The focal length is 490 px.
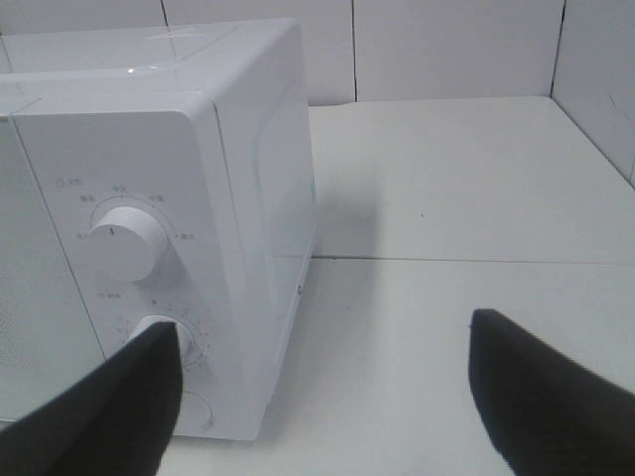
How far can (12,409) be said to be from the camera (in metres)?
0.356

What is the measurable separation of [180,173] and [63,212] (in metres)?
0.071

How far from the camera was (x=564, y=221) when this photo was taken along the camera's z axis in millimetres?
570

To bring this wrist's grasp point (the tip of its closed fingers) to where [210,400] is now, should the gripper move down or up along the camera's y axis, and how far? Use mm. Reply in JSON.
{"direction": "down", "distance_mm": 77}

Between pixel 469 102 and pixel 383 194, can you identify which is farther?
pixel 469 102

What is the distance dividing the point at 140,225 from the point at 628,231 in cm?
52.0

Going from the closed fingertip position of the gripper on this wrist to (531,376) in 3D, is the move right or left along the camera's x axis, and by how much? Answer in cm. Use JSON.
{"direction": "right", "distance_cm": 3.3}

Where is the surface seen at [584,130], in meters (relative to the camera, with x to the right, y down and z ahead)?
(0.402, -0.135, 0.754)

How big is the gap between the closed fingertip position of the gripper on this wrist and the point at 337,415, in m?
0.270

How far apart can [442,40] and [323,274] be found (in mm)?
545

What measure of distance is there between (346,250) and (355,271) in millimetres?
32

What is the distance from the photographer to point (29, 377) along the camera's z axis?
1.110ft

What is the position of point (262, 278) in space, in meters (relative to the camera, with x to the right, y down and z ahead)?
(-0.039, 0.041, 0.344)

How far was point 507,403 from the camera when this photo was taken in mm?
98

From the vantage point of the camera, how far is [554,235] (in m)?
0.545

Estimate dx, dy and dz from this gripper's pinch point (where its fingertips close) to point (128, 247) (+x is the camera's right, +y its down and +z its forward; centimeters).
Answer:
(-10.1, -2.5, 13.7)

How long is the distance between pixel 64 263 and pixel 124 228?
61mm

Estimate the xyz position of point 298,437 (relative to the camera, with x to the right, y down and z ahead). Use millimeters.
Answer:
(-14, 153, 351)

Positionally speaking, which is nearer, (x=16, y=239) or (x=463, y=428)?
(x=16, y=239)

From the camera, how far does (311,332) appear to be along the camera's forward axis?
1.446 ft

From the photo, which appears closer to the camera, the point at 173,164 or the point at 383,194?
the point at 173,164

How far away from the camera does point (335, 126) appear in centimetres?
87.9

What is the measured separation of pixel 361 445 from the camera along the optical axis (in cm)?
34.3

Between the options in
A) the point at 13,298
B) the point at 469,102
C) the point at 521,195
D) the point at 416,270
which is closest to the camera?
the point at 13,298

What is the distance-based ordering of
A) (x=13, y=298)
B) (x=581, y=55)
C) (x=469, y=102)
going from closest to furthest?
(x=13, y=298) → (x=581, y=55) → (x=469, y=102)

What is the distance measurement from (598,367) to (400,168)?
1.307ft

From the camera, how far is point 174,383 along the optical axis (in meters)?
0.106
